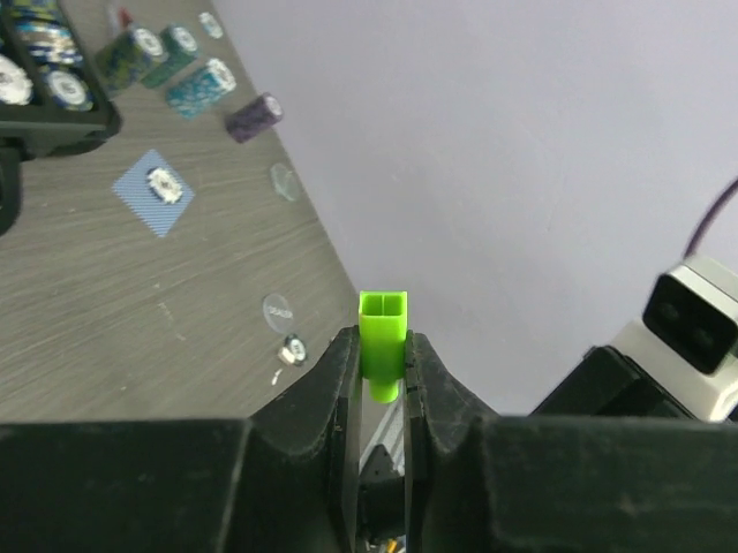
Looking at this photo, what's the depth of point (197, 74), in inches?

21.8 inches.

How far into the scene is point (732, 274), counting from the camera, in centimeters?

21.1 centimeters.

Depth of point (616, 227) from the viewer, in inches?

27.4 inches.

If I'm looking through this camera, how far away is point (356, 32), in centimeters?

74.2 centimeters.

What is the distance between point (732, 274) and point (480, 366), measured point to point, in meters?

0.611 meters.

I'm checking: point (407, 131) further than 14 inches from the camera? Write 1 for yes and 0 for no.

1

